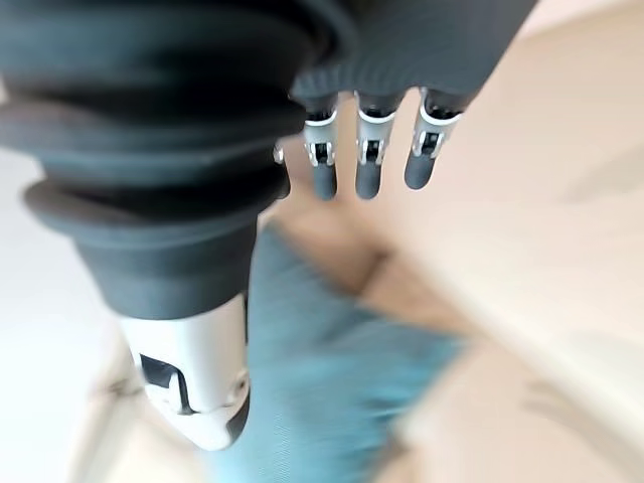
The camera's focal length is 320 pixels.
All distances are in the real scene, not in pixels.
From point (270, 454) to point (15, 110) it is 18 inches.
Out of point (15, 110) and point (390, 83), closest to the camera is point (15, 110).
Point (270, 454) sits 16 inches from the camera.
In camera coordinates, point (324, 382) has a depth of 16 inches.
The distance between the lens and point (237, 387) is 4 inches.
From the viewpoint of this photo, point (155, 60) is 2 inches away.
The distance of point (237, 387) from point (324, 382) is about 13 inches.
